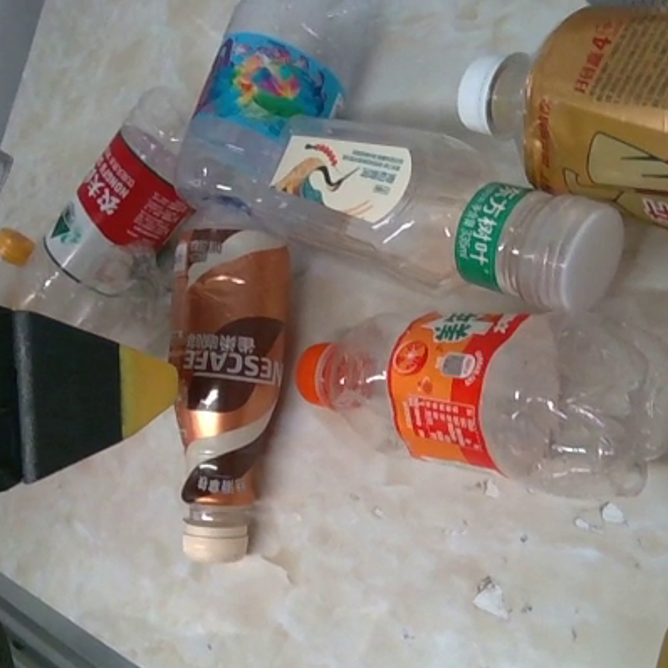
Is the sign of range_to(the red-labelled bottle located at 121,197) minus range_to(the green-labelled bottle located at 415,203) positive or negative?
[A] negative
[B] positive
[B]
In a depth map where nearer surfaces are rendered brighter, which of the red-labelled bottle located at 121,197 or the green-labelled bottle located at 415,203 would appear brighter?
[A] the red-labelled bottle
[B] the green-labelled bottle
[B]
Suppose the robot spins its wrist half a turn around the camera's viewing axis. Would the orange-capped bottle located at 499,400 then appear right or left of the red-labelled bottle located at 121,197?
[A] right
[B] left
[B]
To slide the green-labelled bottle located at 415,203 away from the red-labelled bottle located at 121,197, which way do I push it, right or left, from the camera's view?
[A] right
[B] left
[A]
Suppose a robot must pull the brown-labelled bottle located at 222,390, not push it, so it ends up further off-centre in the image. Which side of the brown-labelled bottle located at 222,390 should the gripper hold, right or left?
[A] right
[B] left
[B]
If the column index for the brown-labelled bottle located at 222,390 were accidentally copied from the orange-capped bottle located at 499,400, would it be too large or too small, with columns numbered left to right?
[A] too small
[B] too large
[B]
